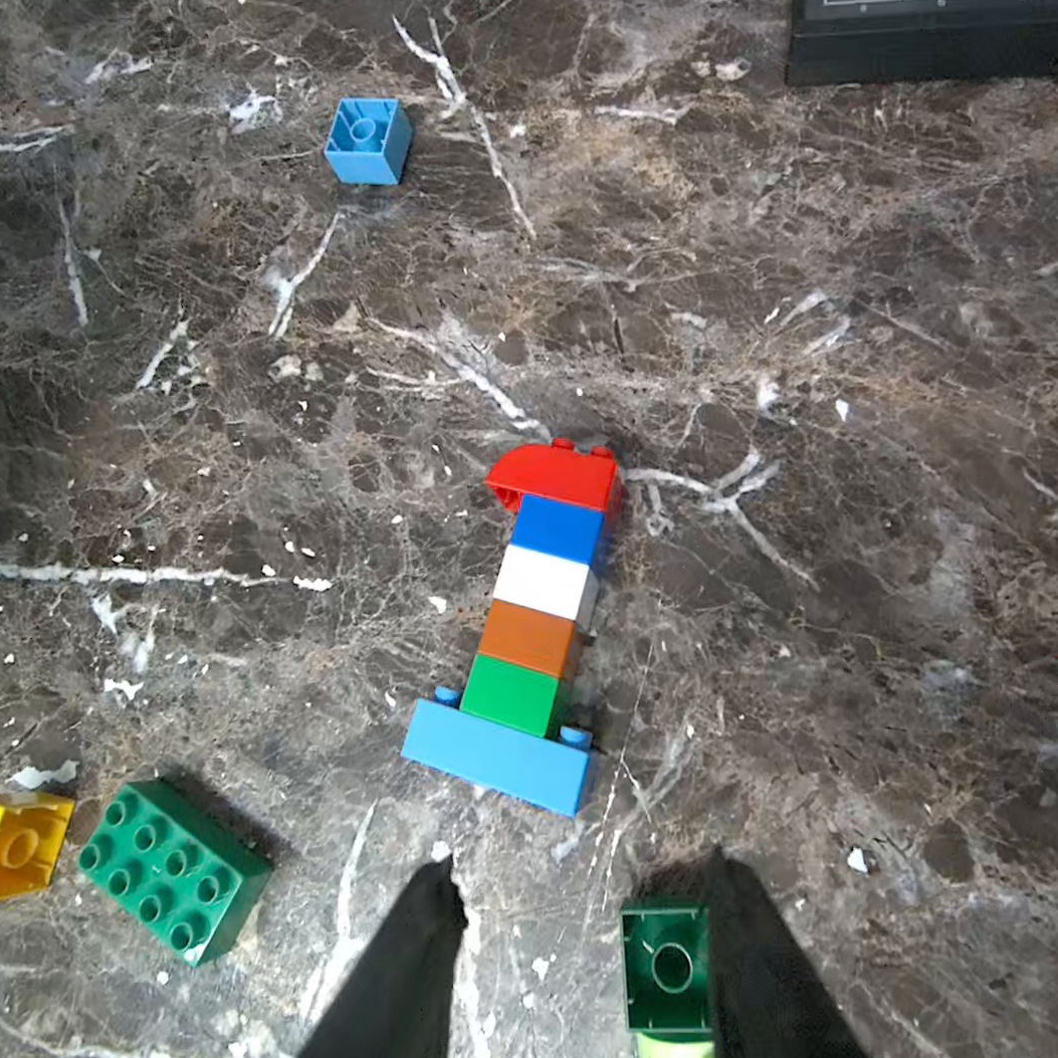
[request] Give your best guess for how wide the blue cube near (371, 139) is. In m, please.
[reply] 0.04
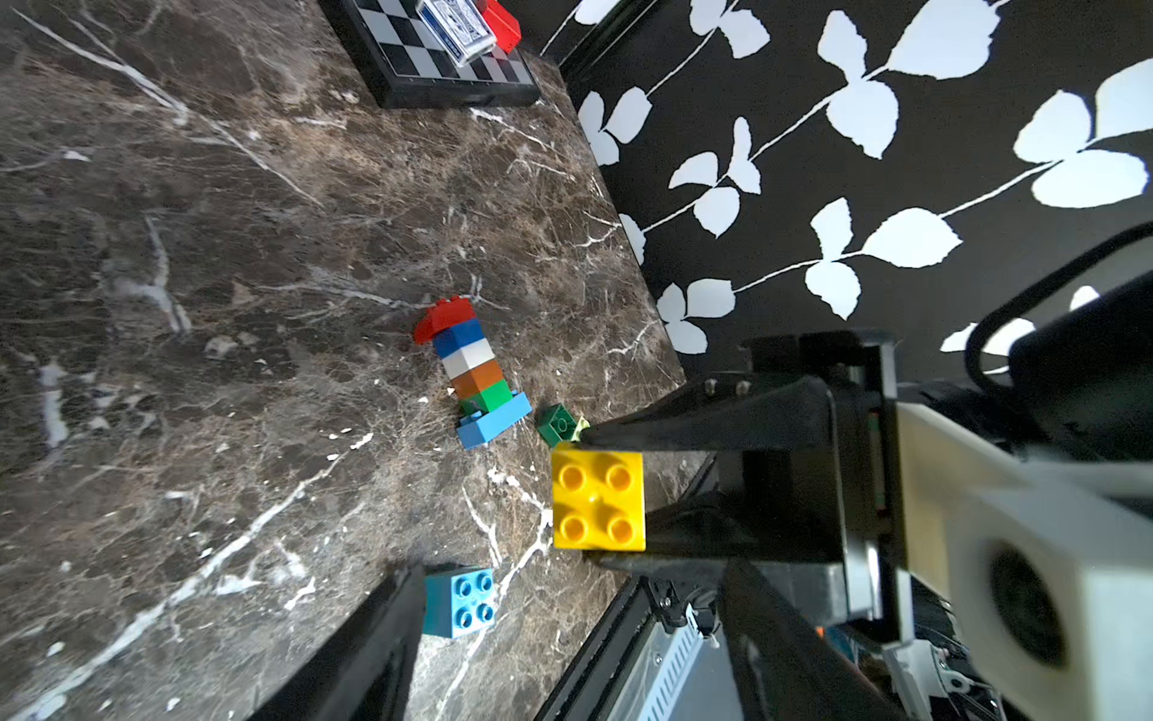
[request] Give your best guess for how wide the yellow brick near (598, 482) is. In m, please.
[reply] 0.03
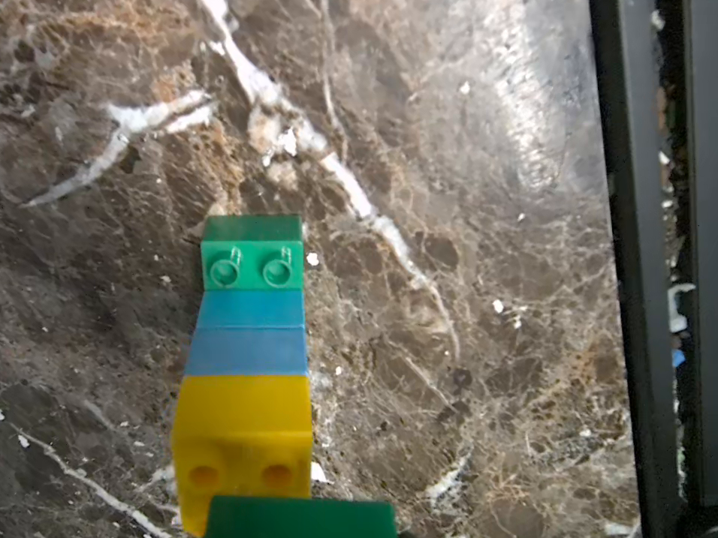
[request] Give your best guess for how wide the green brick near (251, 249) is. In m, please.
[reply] 0.03
